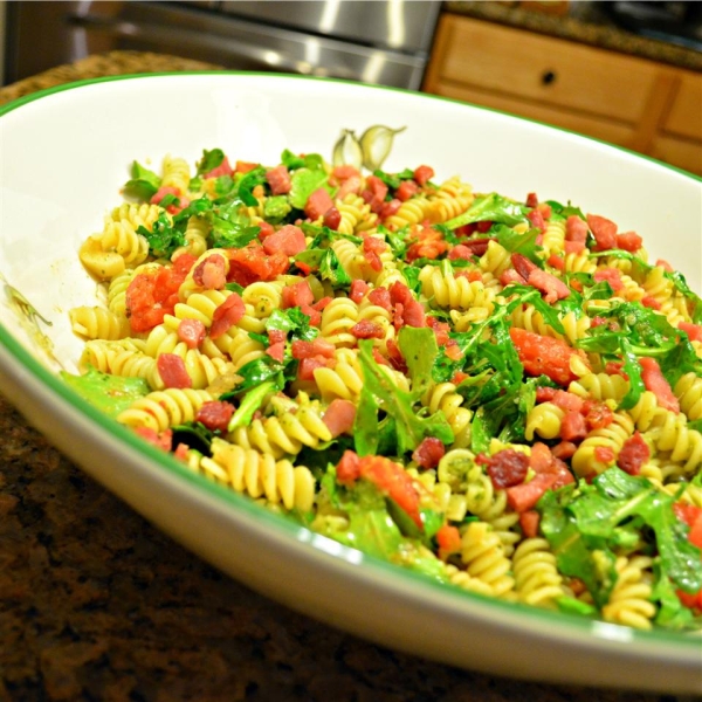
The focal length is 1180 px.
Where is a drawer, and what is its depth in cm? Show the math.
Position in the image: (544, 69)
Edges: (446, 46), (649, 93)
Apparent size = √((649 - 446)² + (93 - 46)²) = 208 px
True size ≈ 38.0 cm
Depth = focal length · true size / apparent size = 1180 · 38.0 / 208 = 215.6 cm
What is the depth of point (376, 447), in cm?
75.1
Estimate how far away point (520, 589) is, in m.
0.71
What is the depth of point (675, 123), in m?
2.19
